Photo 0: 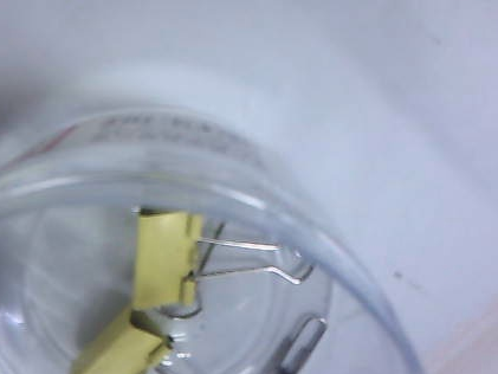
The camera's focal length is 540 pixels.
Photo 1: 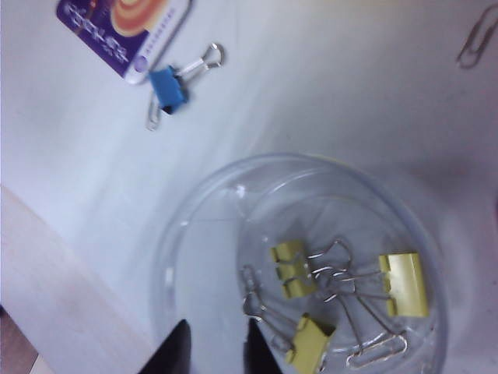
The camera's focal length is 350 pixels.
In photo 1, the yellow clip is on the right.
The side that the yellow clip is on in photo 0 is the left.
